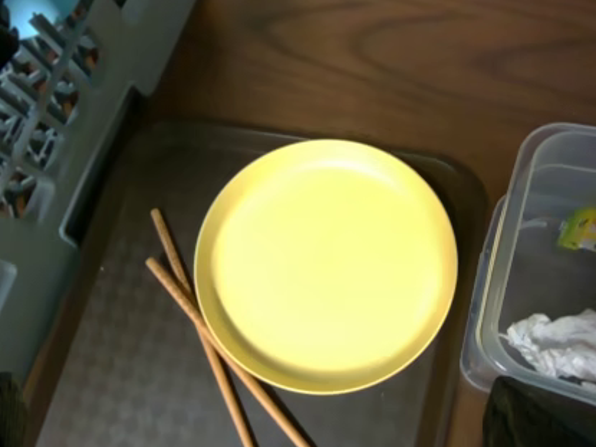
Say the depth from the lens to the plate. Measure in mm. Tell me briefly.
Depth: 350 mm.
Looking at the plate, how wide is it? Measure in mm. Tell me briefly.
Approximately 185 mm.
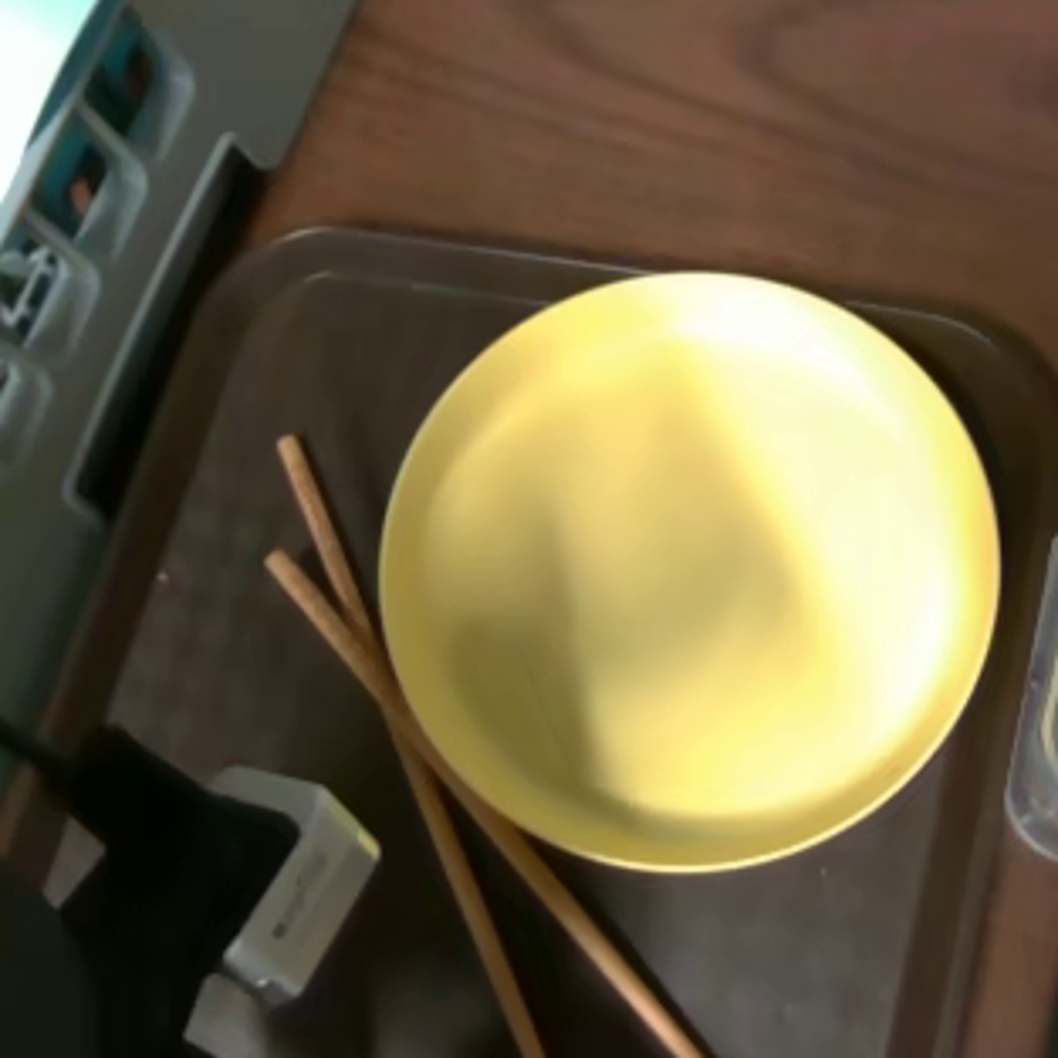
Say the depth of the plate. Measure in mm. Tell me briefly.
Depth: 348 mm.
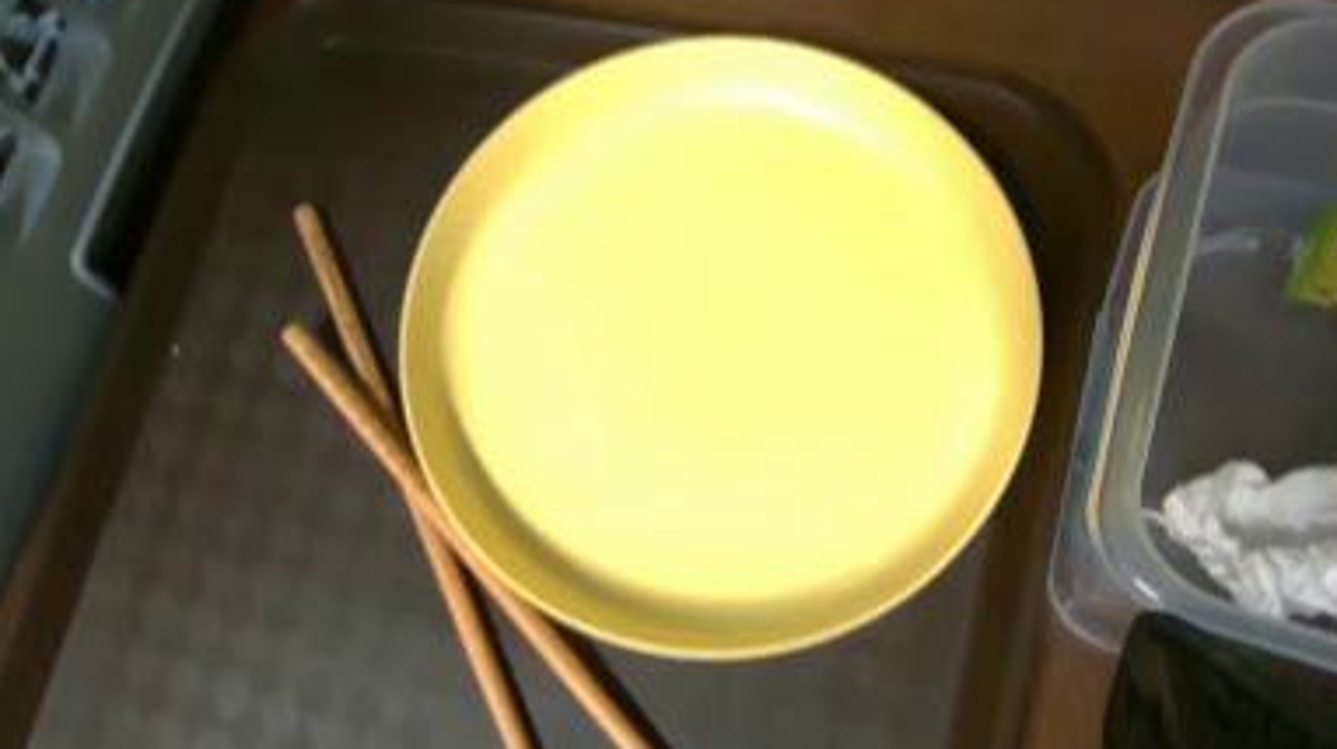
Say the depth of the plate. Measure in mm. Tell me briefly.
Depth: 350 mm.
